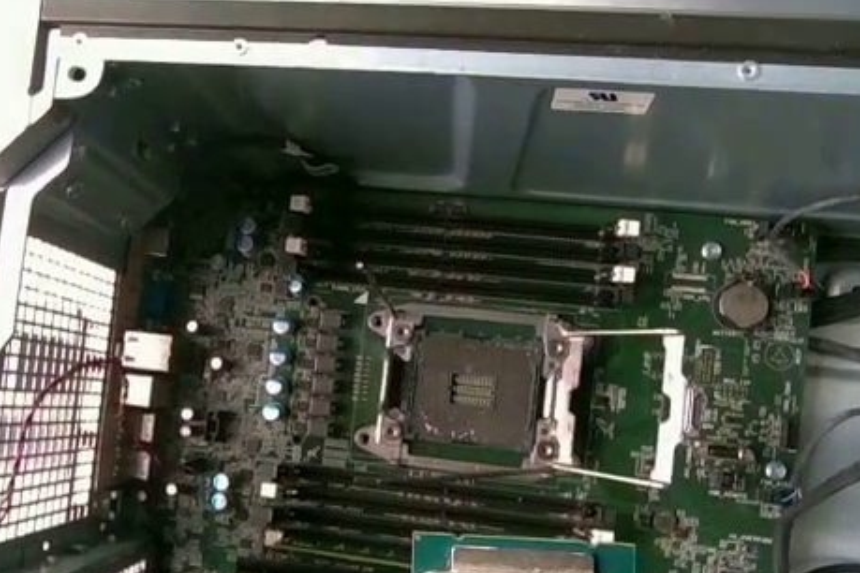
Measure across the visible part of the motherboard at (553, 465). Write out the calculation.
Real size: about 30.6 cm
Opposite edges: (127, 441), (790, 479)
Size in the image = sqrt((790 - 127)^2 + (479 - 441)^2) = 664 px
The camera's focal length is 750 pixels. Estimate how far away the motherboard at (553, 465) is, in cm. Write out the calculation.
Distance = focal length * real size / size in the image = 750 * 30.6 / 664 = 34.6 cm
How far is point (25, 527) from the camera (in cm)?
28.9
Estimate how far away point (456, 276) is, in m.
0.356
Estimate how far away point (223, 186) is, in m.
0.372
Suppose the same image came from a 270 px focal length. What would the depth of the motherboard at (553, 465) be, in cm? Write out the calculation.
Distance = focal length * real size / size in the image = 270 * 30.6 / 664 = 12.4 cm
